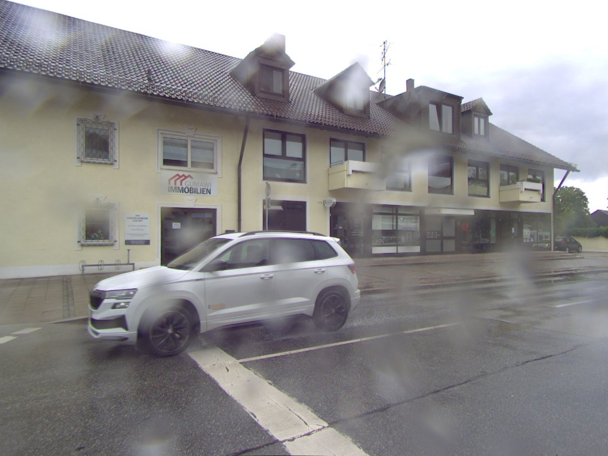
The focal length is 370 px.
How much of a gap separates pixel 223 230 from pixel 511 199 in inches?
803

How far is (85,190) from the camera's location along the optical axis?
12323 millimetres

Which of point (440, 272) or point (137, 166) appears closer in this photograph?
point (137, 166)

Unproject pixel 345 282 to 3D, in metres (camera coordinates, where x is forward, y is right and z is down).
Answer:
(6.27, 0.68, 0.87)

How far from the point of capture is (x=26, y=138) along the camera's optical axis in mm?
11448

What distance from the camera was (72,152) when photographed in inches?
476

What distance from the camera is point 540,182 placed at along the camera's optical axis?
27939 mm

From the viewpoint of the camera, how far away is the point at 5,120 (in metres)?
11.2

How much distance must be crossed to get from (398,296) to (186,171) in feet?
32.8

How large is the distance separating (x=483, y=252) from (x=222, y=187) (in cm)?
1560

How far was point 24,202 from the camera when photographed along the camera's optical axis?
11385mm

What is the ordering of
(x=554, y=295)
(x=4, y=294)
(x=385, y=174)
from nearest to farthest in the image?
(x=554, y=295) → (x=4, y=294) → (x=385, y=174)

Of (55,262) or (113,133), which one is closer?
(55,262)

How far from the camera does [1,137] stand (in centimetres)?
1110

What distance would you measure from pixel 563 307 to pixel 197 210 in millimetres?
11747

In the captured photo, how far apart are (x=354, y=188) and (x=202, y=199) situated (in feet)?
24.9

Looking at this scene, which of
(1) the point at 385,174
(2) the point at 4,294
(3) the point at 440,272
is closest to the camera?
(2) the point at 4,294

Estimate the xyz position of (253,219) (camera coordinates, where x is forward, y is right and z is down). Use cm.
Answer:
(1566, -212, -36)

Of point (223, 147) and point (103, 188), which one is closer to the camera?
point (103, 188)

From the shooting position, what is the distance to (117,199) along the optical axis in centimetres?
1284

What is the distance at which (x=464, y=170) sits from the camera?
23.3m

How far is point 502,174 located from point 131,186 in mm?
23634

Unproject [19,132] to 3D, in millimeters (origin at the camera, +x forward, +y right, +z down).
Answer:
(11353, -8961, -2886)
